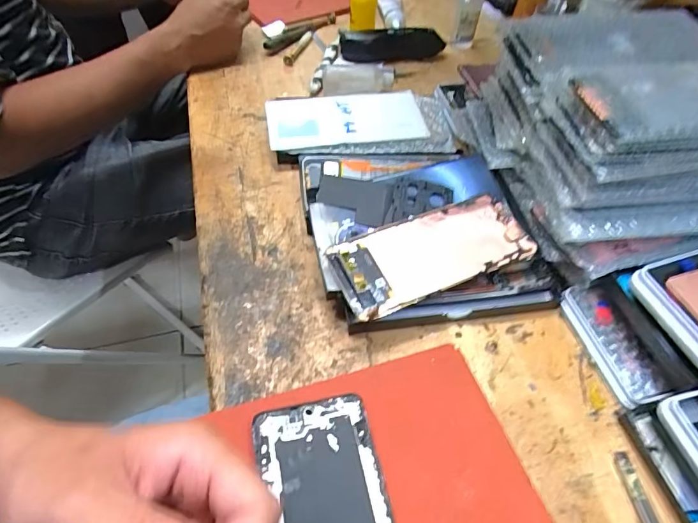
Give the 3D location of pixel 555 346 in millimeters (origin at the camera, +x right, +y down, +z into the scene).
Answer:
(158, 65, 341)

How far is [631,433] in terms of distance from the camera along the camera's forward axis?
29.9 centimetres

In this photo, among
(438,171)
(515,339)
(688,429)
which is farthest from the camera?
(438,171)

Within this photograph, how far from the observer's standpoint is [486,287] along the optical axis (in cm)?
35.3

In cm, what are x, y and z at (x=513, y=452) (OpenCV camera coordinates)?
(10.7, 12.4, 29.0)

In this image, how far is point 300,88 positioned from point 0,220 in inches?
16.82

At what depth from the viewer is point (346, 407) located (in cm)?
29.2

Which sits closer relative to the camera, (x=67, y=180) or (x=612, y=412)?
(x=612, y=412)

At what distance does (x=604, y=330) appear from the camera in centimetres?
32.8

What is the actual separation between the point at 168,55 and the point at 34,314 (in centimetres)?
44.5

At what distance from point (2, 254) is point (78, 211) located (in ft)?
0.383

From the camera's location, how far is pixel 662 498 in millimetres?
274

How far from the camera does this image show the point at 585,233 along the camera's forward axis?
1.047ft

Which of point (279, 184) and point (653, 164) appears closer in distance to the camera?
point (653, 164)

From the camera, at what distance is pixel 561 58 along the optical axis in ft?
1.088

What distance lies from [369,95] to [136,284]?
3.017 feet

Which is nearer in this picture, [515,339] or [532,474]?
[532,474]

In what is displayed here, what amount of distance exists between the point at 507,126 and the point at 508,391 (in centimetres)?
22.2

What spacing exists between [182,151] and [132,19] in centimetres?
79.0

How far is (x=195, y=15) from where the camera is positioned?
486mm

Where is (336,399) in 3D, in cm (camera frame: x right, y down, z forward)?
(-0.8, 9.1, 29.4)

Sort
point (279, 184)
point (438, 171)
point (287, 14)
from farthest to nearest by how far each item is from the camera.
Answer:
point (287, 14) → point (279, 184) → point (438, 171)

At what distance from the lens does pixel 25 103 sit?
18.42 inches
